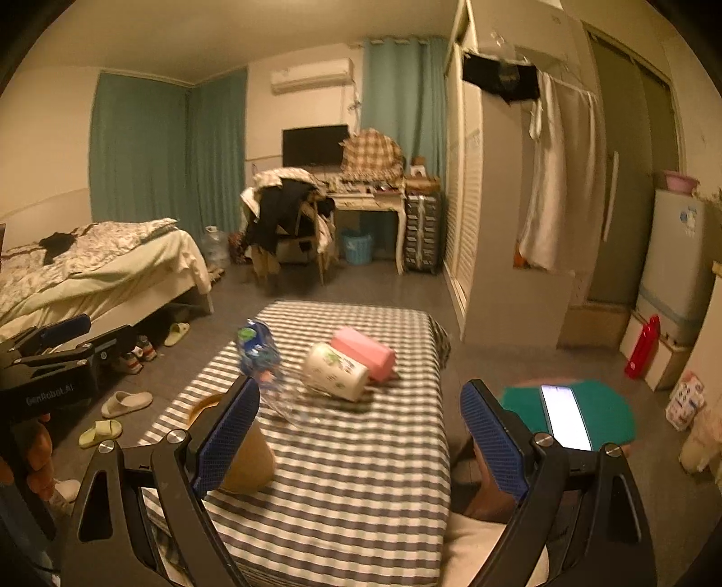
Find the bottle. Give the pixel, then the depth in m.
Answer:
[257, 350], 0.385 m

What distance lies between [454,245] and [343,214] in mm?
1233

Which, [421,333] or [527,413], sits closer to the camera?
[527,413]

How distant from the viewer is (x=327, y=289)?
2126mm

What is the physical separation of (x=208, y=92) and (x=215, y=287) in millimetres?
2657

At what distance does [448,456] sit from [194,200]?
12.811 ft

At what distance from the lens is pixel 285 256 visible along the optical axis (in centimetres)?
258.4

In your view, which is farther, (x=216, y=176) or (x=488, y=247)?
(x=216, y=176)

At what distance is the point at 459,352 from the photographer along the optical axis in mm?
1341

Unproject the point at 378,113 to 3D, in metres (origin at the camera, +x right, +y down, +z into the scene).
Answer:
(0.169, -1.860, 2.273)

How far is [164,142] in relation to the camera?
2268mm

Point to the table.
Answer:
[361, 474]

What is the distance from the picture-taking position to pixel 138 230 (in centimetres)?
110.0

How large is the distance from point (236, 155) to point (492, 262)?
3.043m

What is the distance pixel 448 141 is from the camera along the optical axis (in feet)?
7.223

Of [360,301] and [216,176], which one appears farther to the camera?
[216,176]

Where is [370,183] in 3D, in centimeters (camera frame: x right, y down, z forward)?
(8.6, -108.1, 235.7)

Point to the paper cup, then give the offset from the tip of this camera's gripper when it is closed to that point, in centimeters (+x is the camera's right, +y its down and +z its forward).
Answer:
(248,464), offset (-11.1, 12.2, 9.5)

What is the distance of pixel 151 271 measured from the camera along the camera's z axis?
3.747ft

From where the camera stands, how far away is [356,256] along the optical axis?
8.739 feet
